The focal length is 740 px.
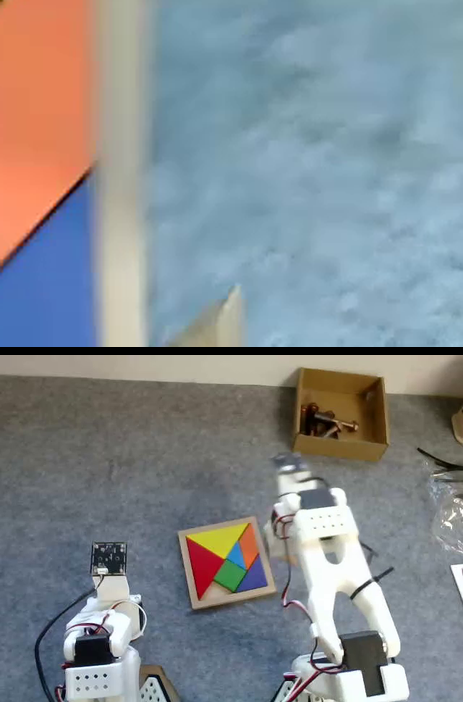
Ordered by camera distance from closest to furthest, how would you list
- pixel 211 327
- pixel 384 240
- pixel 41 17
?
pixel 211 327 < pixel 41 17 < pixel 384 240

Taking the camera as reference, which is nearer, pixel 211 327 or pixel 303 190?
pixel 211 327

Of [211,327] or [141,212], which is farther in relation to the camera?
[141,212]

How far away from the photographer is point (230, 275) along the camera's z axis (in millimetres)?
174

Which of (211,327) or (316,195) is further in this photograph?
(316,195)

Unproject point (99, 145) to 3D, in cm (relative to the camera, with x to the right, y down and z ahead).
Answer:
(-2.8, -0.6, 15.9)

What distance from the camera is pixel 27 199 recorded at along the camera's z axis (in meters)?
0.161

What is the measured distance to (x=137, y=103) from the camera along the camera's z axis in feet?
0.516

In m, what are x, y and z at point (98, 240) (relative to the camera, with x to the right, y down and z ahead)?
(-0.030, 0.015, 0.164)

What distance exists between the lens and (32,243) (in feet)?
0.535

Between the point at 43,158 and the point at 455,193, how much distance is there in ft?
0.300

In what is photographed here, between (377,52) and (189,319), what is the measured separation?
0.245ft

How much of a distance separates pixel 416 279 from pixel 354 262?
0.60 inches

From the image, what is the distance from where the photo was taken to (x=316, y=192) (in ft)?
0.556

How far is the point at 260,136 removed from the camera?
16.6cm

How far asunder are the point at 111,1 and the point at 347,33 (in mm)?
50

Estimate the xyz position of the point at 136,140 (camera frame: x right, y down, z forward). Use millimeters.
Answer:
(-20, -7, 159)

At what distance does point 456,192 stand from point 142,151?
0.071 meters

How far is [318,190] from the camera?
6.67 inches

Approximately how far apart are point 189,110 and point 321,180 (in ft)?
0.110

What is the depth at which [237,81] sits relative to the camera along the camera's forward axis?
16.3cm

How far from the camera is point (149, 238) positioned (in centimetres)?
17.2

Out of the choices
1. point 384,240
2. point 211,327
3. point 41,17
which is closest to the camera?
point 211,327
